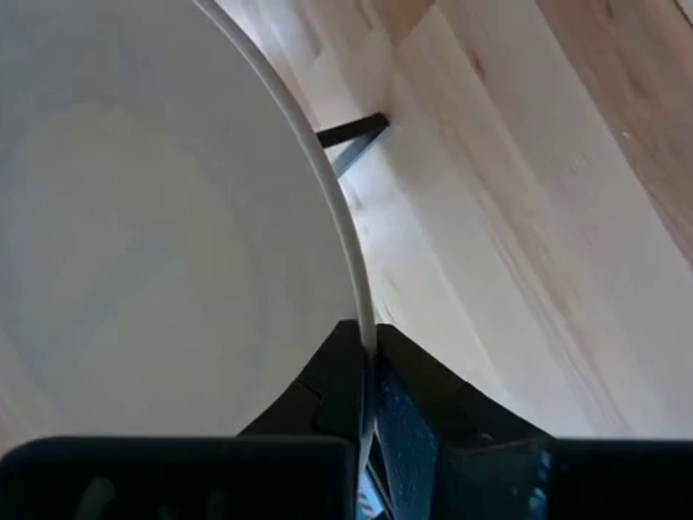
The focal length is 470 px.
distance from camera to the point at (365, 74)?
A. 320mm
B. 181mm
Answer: A. 320mm
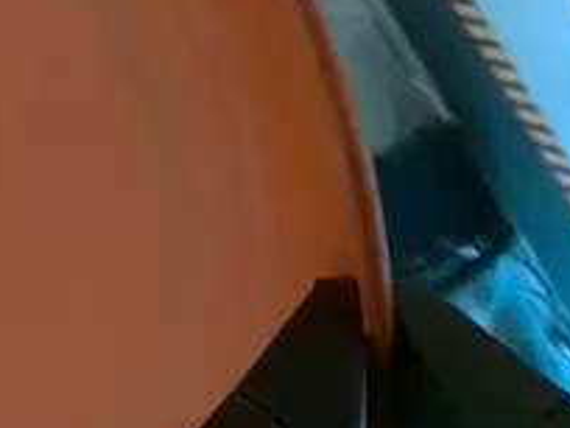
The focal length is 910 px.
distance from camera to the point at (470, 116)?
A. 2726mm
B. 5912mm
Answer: A. 2726mm
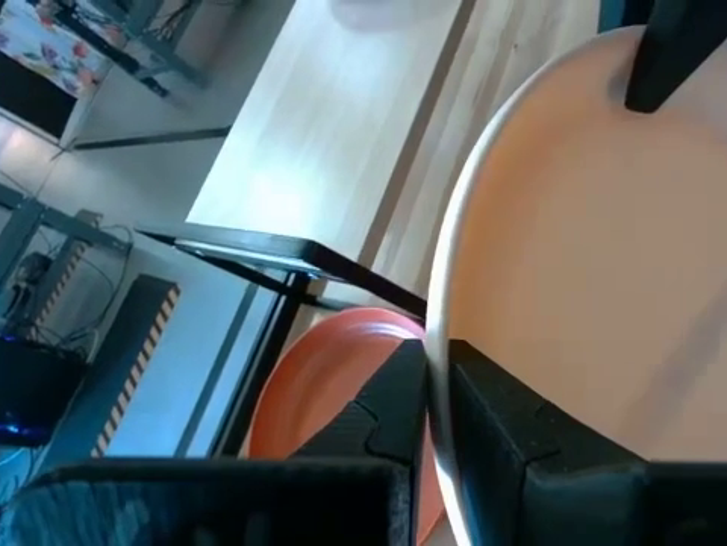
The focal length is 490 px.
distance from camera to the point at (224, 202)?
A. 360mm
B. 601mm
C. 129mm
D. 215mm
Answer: A. 360mm
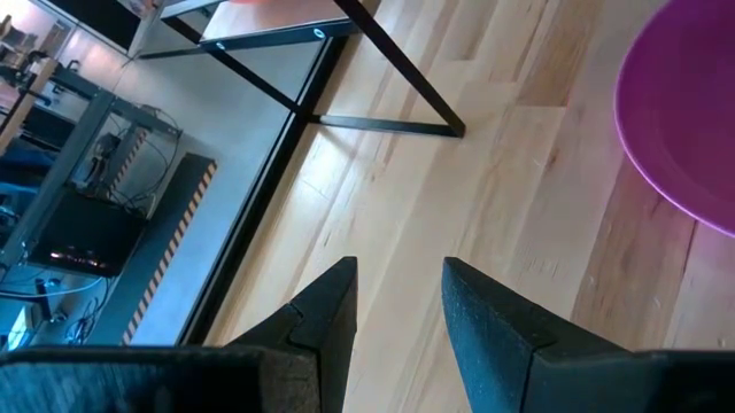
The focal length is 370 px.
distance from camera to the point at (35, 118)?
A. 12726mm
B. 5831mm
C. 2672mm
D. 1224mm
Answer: C. 2672mm
